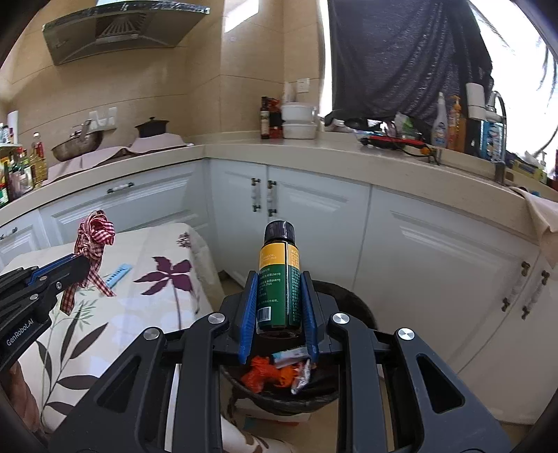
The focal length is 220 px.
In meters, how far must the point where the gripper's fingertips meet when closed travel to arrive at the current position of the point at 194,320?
0.192

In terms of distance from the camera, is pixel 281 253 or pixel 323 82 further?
pixel 323 82

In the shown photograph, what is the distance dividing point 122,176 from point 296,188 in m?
0.667

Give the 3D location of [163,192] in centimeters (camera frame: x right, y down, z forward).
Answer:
(-49.7, -13.8, 81.6)

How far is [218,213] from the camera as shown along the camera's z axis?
100.3 cm

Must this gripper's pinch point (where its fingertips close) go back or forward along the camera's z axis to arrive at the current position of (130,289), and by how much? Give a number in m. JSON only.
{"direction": "forward", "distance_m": 0.158}

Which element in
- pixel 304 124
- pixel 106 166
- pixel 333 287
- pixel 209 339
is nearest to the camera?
pixel 209 339

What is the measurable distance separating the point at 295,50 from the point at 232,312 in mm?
1432

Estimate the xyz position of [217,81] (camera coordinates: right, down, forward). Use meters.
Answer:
(-0.321, -0.738, 0.894)

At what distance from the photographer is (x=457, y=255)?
330mm

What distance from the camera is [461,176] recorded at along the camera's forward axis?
270 mm

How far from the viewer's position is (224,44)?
792 millimetres

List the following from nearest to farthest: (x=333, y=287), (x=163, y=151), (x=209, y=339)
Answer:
1. (x=209, y=339)
2. (x=333, y=287)
3. (x=163, y=151)

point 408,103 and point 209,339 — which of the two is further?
point 408,103

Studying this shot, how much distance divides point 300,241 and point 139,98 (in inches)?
51.65

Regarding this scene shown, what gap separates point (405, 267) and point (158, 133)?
1.189 m

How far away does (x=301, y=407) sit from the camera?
0.628ft

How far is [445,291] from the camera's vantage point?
36.3cm

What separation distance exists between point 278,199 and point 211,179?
0.438 m

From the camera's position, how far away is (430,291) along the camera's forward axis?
39.2 centimetres

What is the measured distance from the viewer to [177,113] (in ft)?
3.924

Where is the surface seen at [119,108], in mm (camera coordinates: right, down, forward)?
(-986, -716, 894)

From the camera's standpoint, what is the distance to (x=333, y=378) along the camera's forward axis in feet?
1.032

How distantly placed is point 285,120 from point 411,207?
0.860m

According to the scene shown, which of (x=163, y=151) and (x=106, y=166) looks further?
(x=163, y=151)

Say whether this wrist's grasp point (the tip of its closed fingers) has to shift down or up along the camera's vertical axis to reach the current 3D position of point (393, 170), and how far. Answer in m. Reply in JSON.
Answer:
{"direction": "up", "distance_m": 0.142}

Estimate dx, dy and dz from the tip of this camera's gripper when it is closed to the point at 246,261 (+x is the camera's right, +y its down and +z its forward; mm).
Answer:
(-154, 128, 822)
